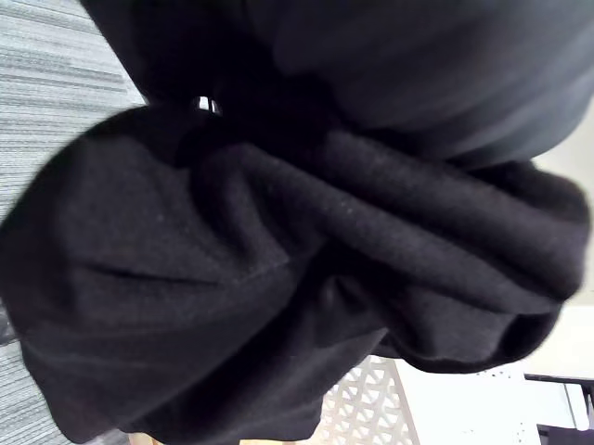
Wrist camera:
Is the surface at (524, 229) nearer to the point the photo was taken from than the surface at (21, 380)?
Yes.
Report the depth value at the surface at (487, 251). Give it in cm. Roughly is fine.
Around 6 cm.
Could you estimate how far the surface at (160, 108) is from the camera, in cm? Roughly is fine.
Around 7 cm.
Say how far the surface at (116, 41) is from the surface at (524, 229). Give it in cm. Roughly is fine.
Around 10 cm.
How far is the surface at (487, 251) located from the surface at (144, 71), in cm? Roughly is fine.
Around 9 cm.
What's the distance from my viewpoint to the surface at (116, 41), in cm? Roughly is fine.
Around 7 cm.
